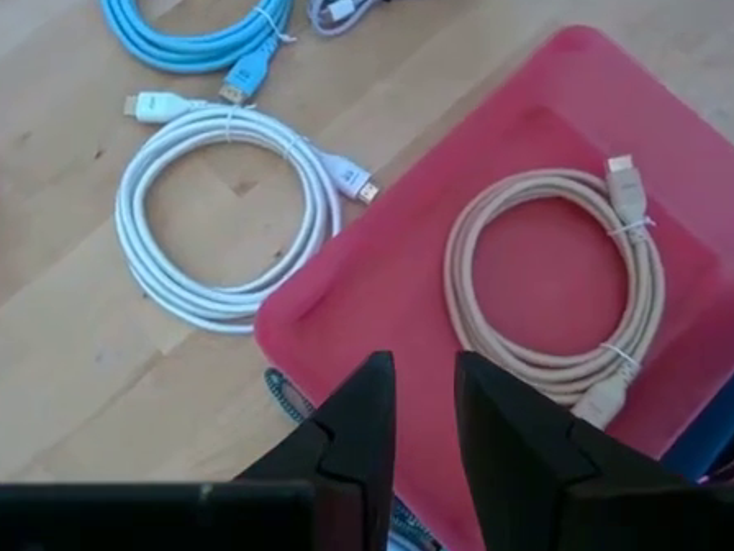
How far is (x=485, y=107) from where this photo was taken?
0.977 feet

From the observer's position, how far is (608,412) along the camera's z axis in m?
0.290

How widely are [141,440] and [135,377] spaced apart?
0.037m

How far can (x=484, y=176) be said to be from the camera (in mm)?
346

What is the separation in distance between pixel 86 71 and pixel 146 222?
0.119 meters

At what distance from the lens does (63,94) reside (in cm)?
35.8

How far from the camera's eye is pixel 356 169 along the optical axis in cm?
33.7

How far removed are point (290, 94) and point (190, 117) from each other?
0.222ft

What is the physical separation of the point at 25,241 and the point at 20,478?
0.143m

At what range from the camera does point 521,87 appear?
32.3 cm

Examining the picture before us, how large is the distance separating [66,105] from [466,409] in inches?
14.52

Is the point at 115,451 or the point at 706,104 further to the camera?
the point at 706,104

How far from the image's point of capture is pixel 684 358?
1.020ft

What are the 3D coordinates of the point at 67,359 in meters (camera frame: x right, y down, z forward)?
(-0.181, 0.051, 0.321)

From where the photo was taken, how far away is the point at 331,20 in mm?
361

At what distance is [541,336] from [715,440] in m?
0.103

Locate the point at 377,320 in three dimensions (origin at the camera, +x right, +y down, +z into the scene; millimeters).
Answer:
(7, 28, 326)

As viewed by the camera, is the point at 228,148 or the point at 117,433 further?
the point at 228,148

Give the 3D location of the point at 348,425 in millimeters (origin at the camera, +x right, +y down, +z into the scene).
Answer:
(-3, 21, 73)

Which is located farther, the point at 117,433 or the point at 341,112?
the point at 341,112

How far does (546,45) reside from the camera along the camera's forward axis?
29.7 cm
